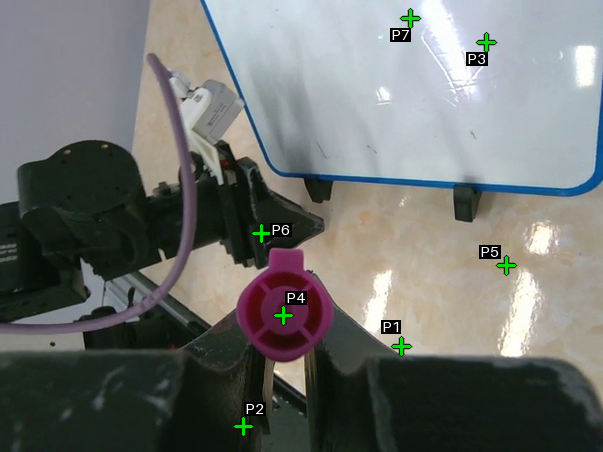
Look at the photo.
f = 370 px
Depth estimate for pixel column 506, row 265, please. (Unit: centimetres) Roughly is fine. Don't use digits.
twenty-seven centimetres
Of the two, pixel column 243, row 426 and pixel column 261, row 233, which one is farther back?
pixel column 261, row 233
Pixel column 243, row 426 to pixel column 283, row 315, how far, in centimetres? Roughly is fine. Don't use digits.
two centimetres
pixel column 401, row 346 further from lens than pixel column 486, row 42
yep
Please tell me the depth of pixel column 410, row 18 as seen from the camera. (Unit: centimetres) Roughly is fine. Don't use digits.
twenty-two centimetres
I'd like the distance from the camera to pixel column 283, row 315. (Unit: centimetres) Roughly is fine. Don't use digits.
seven centimetres
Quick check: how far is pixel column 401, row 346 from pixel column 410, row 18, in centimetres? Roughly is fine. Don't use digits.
twenty-six centimetres
